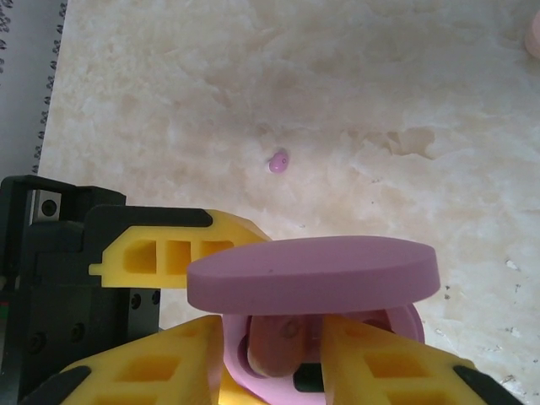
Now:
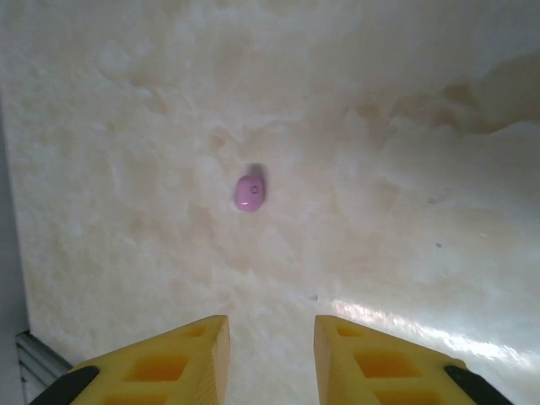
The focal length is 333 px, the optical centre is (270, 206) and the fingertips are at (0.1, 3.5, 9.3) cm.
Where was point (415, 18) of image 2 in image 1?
[382, 98]
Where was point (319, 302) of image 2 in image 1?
[305, 229]
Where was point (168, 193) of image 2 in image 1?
[215, 155]
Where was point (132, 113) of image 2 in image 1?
[199, 99]
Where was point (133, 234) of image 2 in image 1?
[175, 178]
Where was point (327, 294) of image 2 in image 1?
[311, 225]
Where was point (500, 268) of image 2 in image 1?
[396, 215]
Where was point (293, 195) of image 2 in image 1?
[303, 169]
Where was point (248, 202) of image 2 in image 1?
[278, 167]
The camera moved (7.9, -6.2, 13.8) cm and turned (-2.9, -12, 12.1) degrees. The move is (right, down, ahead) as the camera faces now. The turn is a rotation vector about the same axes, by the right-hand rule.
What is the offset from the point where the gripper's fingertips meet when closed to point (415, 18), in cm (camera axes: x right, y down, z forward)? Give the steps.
Same point in image 1: (382, 98)
Lens distortion: small, but the shift is too small to rely on once the turn is undone
Estimated depth: about 13.7 cm
Right of the camera = (x - centre x) * depth / focal length = (415 - 270) * 13.7 / 333 = 6.0 cm
Down from the camera = (y - centre y) * depth / focal length = (18 - 206) * 13.7 / 333 = -7.7 cm
From the fingertips = (right, down, depth) - fingertips = (6.0, -7.7, 13.7) - (0.1, 3.5, 9.3) = (5.9, -11.2, 4.4) cm
Between the fingers? no
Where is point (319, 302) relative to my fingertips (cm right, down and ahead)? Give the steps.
Same point in image 1: (305, 229)
Lens distortion: small
Without the rotation = (305, 229) rotated by (2.9, 12, -12.1) degrees = (380, 197)
Parallax in y = 197 - 302 = -105 px
Pixels from centre = 197 - 206 = -9 px
Depth = (focal length * move down - pixels from centre * move ahead) / parallax = (333 * (-6.2) - (-9) * 13.8) / (-105) = (-2064.6 - (-124.2)) / (-105) = -1940.4 / (-105) = 18.5 cm
Right of the camera = (x - centre x) * depth / focal length = (319 - 270) * 18.5 / 333 = 2.7 cm
Down from the camera = (y - centre y) * depth / focal length = (302 - 206) * 18.5 / 333 = 5.3 cm
From the fingertips = (right, down, depth) - fingertips = (2.7, 5.3, 18.5) - (0.1, 3.5, 9.3) = (2.6, 1.8, 9.2) cm
Between the fingers? no
